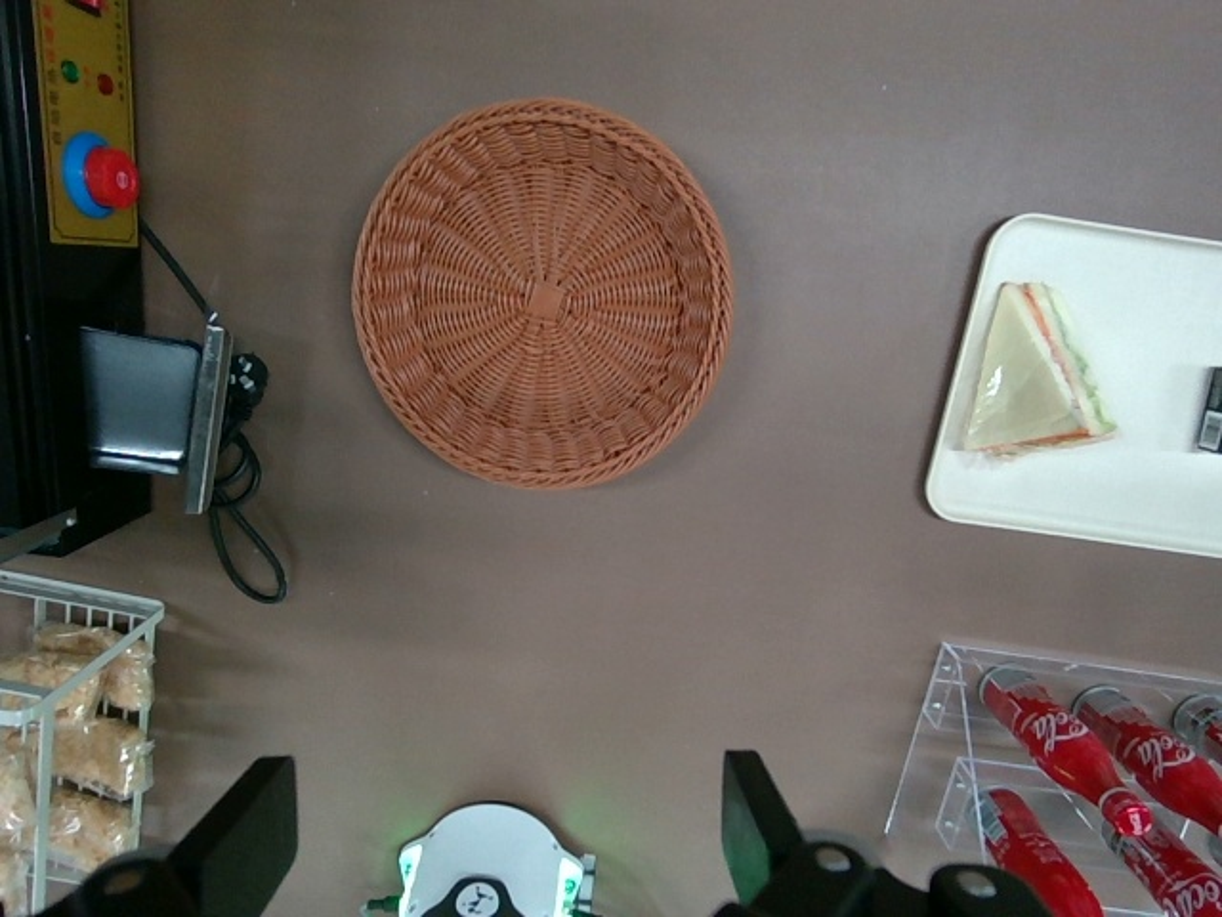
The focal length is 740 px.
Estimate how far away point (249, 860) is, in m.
0.120
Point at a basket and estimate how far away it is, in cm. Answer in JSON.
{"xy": [545, 297], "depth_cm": 60.5}
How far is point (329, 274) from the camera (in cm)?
61.7
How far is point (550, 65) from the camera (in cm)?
57.4
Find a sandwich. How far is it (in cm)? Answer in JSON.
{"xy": [1037, 396], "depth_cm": 62.3}
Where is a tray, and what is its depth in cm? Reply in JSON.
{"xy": [1142, 291], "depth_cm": 61.5}
